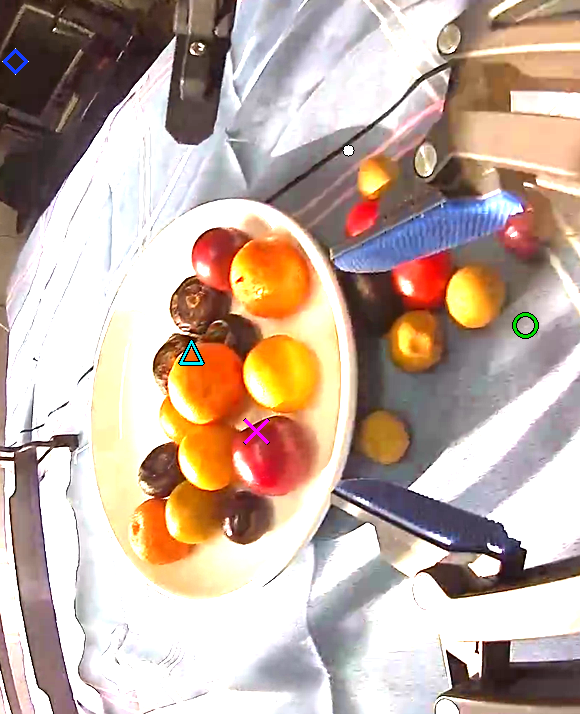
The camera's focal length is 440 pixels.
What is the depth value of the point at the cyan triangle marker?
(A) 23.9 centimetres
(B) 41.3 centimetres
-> A
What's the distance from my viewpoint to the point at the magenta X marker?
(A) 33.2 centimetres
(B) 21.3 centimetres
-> B
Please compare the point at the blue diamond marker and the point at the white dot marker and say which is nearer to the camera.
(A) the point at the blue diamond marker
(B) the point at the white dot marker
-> B
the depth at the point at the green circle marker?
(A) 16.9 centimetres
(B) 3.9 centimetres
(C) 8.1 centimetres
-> A
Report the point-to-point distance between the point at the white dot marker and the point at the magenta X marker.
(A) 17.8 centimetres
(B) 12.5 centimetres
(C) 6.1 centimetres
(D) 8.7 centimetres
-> A
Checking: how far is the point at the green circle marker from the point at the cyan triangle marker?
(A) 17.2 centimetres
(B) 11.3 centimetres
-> A
